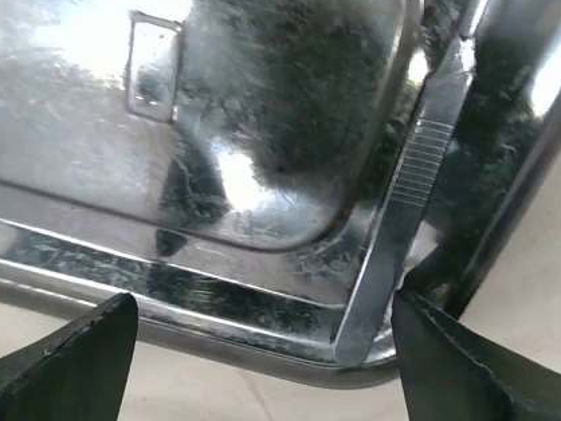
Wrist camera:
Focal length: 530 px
[request] If you stretched a string from point (290, 284) straight to point (463, 278), how long would it be? A rough figure will do.
[reply] 46 millimeters
[request] If you stretched a string from point (195, 94) straight to point (431, 12), how long would it be? A rough figure will do.
[reply] 56 millimeters
[request] If you stretched a string from point (357, 301) straight to point (98, 330), how long would it be? A rough figure will do.
[reply] 67 millimeters
[request] Is point (431, 12) in excess of 80 millimeters from the lens? (Y/N)
[reply] Y
[request] Tell me how far into the scene point (290, 284) sits, measured from the camera. A rough figure will do.
[reply] 144 millimeters
[request] At what distance from the camera does point (290, 86) appear? A rough figure will do.
[reply] 120 millimeters
